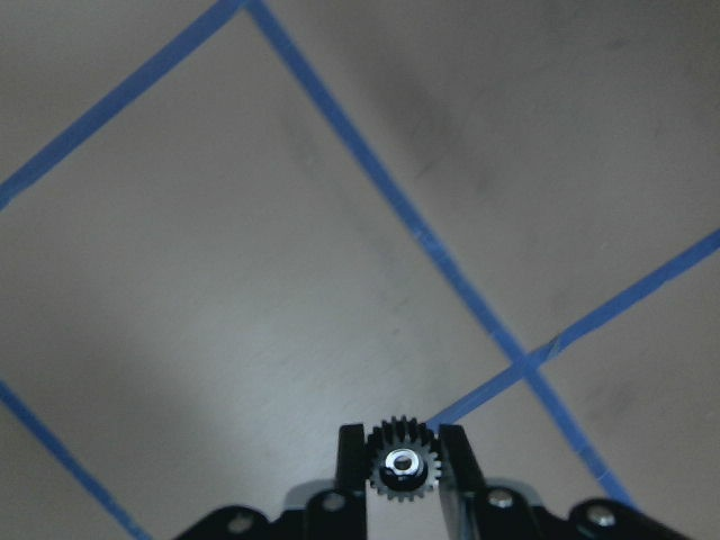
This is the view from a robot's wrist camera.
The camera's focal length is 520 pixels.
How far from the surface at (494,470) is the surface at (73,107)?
About 297 millimeters.
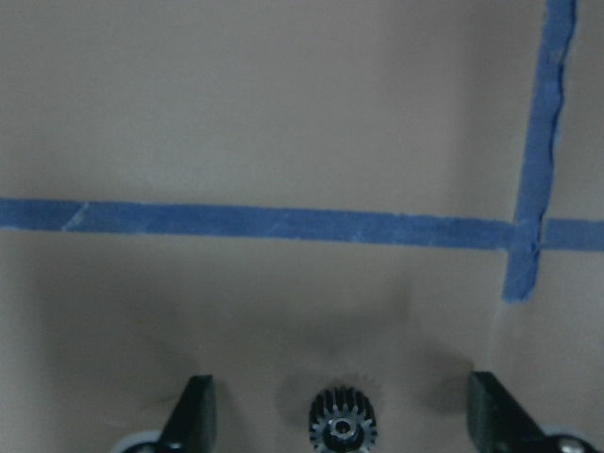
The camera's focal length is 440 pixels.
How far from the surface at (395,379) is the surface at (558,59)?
About 110 millimeters.
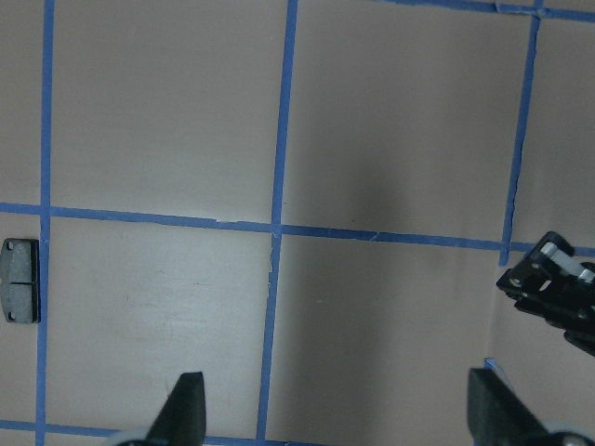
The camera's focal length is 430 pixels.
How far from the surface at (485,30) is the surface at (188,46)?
About 300 millimeters.
